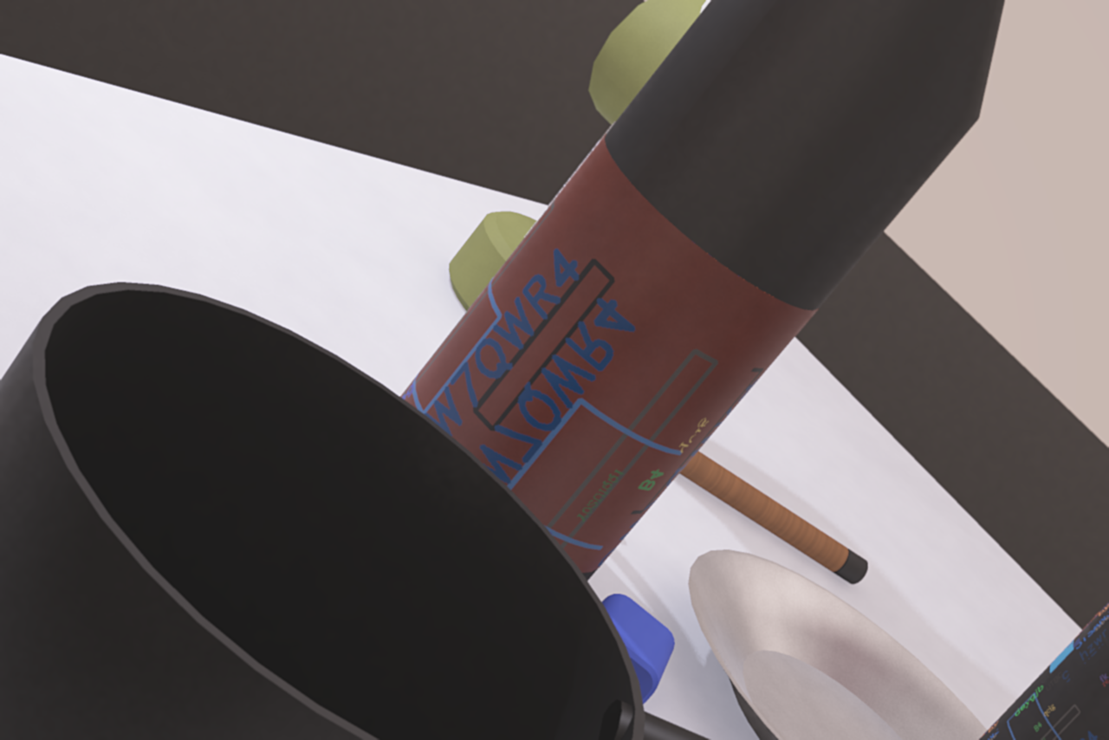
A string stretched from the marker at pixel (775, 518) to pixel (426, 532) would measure 17 inches.
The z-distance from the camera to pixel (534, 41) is 186 inches.
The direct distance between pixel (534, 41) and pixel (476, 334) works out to 160 inches.
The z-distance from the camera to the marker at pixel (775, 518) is 40 inches.
